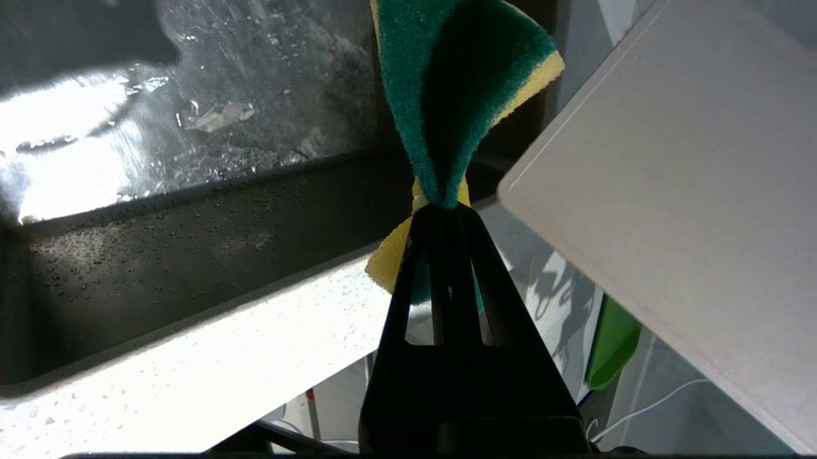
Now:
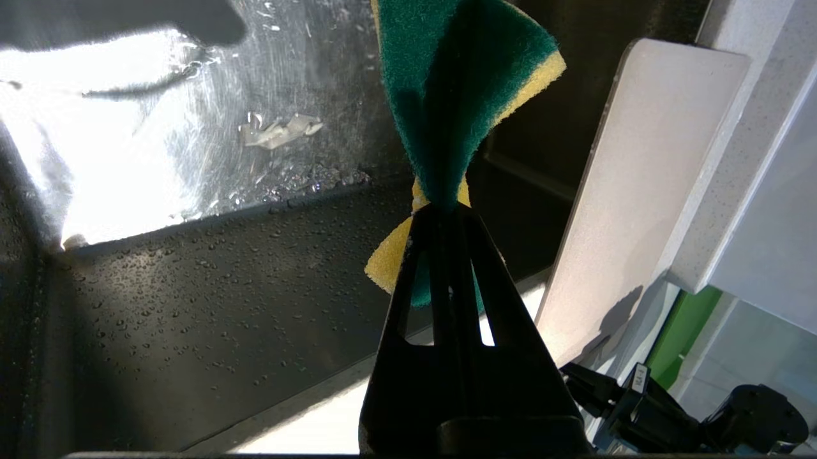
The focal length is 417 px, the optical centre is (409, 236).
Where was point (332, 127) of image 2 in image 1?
[264, 113]
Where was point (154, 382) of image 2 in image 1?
[103, 305]
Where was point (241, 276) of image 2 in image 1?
[185, 234]
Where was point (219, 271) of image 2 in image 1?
[165, 232]
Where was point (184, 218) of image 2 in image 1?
[133, 196]
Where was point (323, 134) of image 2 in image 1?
[256, 119]
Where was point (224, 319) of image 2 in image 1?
[168, 262]
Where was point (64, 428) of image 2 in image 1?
[22, 338]
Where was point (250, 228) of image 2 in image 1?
[195, 202]
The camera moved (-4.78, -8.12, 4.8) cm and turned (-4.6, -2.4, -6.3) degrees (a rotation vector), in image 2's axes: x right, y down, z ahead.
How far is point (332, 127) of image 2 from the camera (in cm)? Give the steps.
In image 1: (264, 113)
Lens distortion: small
With the camera's turn undone = (264, 113) rotated by (4.6, 2.4, 6.3) degrees = (296, 63)
Shift in y = 63 - 127 = -64 px
Pixels from centre = 63 - 236 = -173 px
Depth = (focal length · move down - pixels from centre · move ahead) / shift = (417 · (-8.12) - (-173) · 4.8) / (-64) = (-3386.04 - (-830.4)) / (-64) = -2555.64 / (-64) = 39.9 cm
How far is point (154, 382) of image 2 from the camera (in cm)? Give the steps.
In image 1: (103, 305)
Lens distortion: small
With the camera's turn undone = (103, 305) rotated by (4.6, 2.4, 6.3) degrees = (127, 238)
Shift in y = 238 - 382 = -144 px
Pixels from centre = 238 - 236 = 2 px
Depth = (focal length · move down - pixels from centre · move ahead) / shift = (417 · (-8.12) - 2 · 4.8) / (-144) = (-3386.04 - 9.6) / (-144) = -3395.64 / (-144) = 23.6 cm
